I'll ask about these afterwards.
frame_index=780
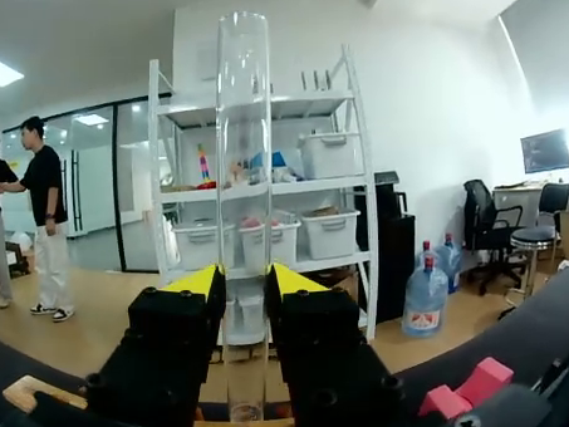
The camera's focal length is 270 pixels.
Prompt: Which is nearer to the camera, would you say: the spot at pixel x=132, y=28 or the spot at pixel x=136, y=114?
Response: It looks like the spot at pixel x=132, y=28 is nearer.

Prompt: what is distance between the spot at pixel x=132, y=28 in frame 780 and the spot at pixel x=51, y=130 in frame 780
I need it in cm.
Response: It comes to 261 centimeters.

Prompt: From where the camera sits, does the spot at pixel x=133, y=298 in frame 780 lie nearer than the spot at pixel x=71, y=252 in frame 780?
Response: yes

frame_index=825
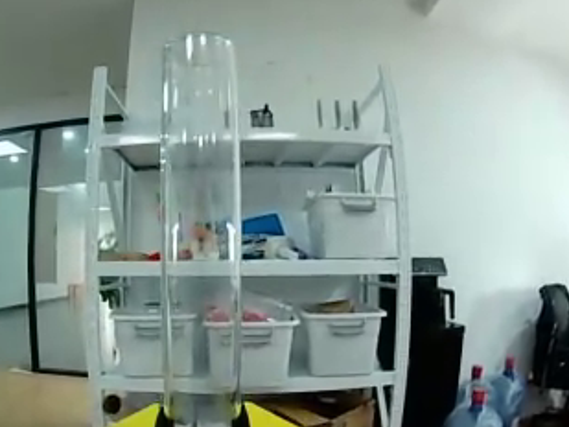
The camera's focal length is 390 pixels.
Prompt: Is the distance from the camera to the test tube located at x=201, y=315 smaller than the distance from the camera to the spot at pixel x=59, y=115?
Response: yes

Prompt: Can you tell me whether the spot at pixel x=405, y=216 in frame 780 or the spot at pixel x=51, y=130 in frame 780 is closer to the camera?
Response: The spot at pixel x=405, y=216 in frame 780 is nearer the lens.

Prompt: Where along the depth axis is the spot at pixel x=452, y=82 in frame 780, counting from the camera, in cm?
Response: Its depth is about 181 centimeters.

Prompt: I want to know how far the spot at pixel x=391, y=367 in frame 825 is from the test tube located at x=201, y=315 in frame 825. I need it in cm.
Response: Roughly 156 centimeters.

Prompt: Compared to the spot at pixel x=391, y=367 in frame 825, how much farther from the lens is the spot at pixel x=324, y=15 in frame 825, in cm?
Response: Close to 55 centimeters.

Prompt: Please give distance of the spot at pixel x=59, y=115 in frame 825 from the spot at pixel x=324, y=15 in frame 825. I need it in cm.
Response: It's about 254 centimeters.

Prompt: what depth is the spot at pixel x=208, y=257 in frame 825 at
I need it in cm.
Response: Roughly 9 centimeters.

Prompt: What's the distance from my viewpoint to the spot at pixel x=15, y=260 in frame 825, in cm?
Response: Close to 298 centimeters.

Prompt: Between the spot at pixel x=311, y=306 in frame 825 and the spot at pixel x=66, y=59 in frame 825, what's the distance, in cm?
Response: ~265 centimeters

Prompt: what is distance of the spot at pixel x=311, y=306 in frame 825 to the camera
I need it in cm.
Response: Somewhere near 154 centimeters.

